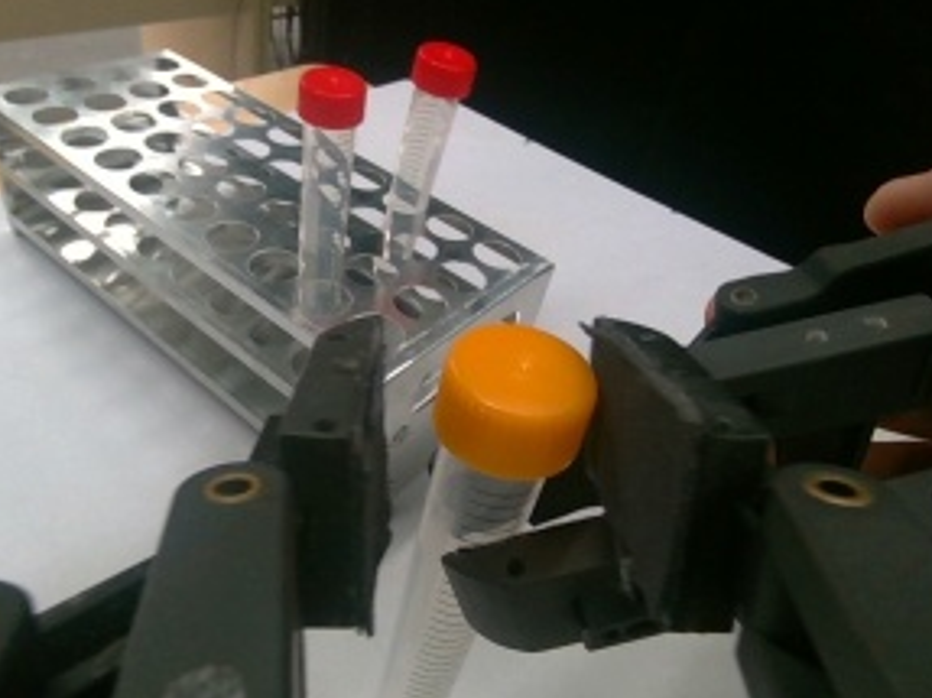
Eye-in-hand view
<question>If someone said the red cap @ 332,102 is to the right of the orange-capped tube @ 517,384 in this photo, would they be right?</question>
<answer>no</answer>
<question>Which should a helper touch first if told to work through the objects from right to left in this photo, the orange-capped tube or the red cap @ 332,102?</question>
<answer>the orange-capped tube</answer>
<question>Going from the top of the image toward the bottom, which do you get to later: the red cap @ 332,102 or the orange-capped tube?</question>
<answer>the orange-capped tube</answer>
